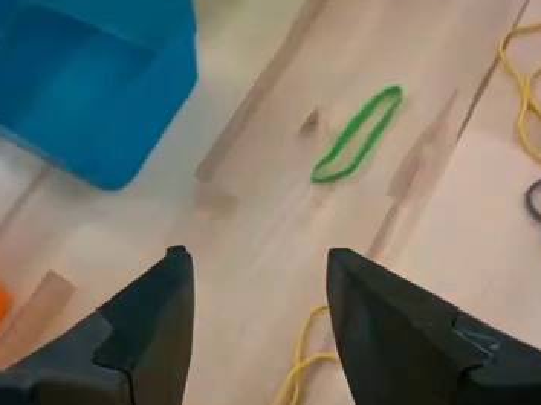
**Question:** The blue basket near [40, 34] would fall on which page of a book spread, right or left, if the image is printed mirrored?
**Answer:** right

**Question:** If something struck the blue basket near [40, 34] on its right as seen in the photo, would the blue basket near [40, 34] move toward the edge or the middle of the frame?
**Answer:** the edge

